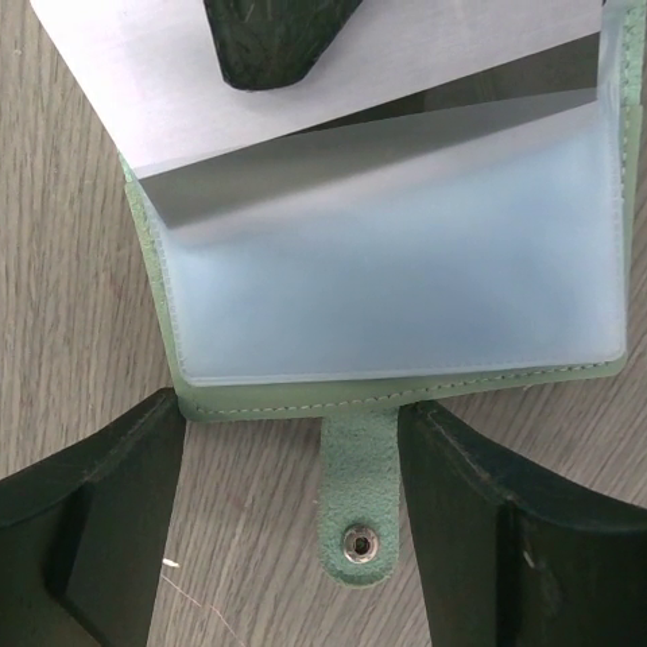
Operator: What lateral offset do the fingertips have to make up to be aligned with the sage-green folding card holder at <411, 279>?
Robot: Maybe 2.6 cm to the right.
